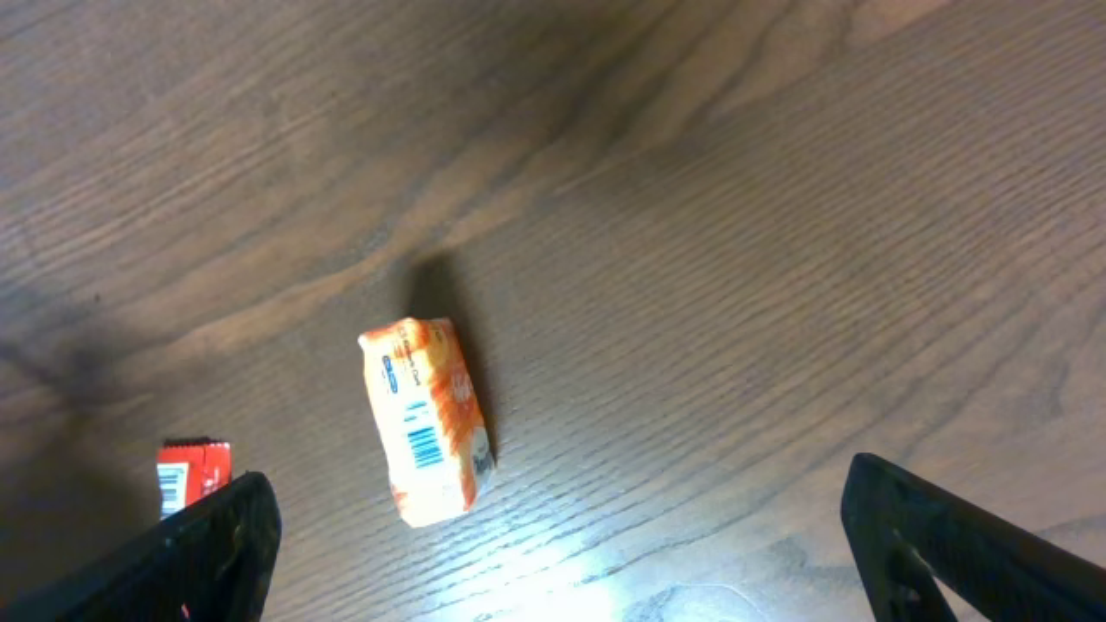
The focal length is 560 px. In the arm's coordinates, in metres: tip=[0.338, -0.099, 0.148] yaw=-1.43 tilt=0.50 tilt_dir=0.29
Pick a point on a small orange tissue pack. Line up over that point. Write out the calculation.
Small orange tissue pack: pixel (427, 415)
Going straight down, the gripper lands at: (578, 408)
Offset right in the image ~ -0.053 m
Offset up in the image ~ 0.002 m
Image right, in the arm's axes = (cos(yaw), sin(yaw)) = (cos(-1.43), sin(-1.43)) = (0.140, -0.990)
Image up, in the arm's axes = (-sin(yaw), cos(yaw)) = (0.990, 0.140)
Move = offset right * image right + offset up * image up = -0.053 * (0.140, -0.990) + 0.002 * (0.990, 0.140) = (-0.005, 0.053) m
New position = tip + move = (0.338, -0.099) + (-0.005, 0.053) = (0.333, -0.046) m
Length of the move = sqrt((-0.005)**2 + 0.053**2) = 0.053 m
Lined up before the move (within 0.02 m)? 0.053 >= 0.02, so no
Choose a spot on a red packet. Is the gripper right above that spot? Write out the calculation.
Red packet: pixel (194, 460)
Going straight down, the gripper lands at: (578, 408)
Offset right in the image ~ -0.184 m
Offset up in the image ~ -0.028 m
Image right, in the arm's axes = (cos(yaw), sin(yaw)) = (cos(-1.43), sin(-1.43)) = (0.140, -0.990)
Image up, in the arm's axes = (-sin(yaw), cos(yaw)) = (0.990, 0.140)
Move = offset right * image right + offset up * image up = -0.184 * (0.140, -0.990) + (-0.028) * (0.990, 0.140) = (-0.053, 0.178) m
New position = tip + move = (0.338, -0.099) + (-0.053, 0.178) = (0.285, 0.079) m
Length of the move = sqrt((-0.053)**2 + 0.178**2) = 0.186 m
Lined up (within 0.02 m)? 0.186 >= 0.02, so no
